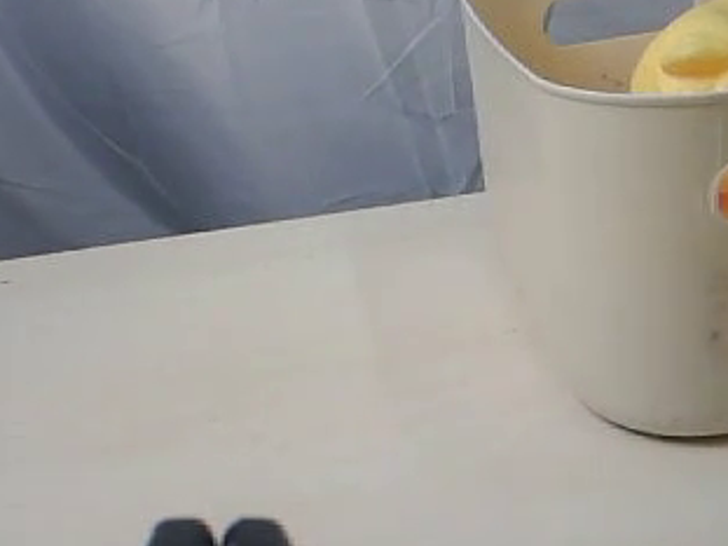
Has point (497, 364) got more than 230 mm of space between it and the camera? -> Yes.
What's the depth of point (593, 15) in this frame? -> 729 mm.
Depth check: is point (218, 111) in front of point (429, 425) from the camera's point of view? -> No.
Camera-to-point (90, 240) range? -> 995 mm.
Along the optical axis, what's the offset from point (450, 212) to point (146, 111)? -> 205 mm.
How far do you reckon point (450, 212) is from point (593, 15)? -> 157 mm.
